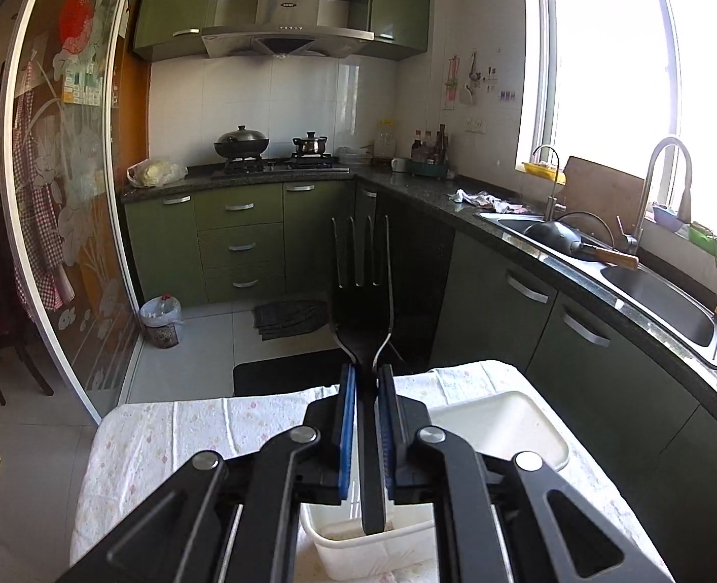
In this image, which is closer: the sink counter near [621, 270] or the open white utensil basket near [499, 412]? the open white utensil basket
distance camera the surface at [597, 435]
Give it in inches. 18.4 inches
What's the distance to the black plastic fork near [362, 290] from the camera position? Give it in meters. 0.124 meters
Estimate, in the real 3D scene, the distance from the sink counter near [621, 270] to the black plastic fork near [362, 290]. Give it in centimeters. 90.3 centimeters
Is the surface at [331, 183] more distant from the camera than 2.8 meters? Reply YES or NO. NO
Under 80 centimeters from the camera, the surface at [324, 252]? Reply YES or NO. NO
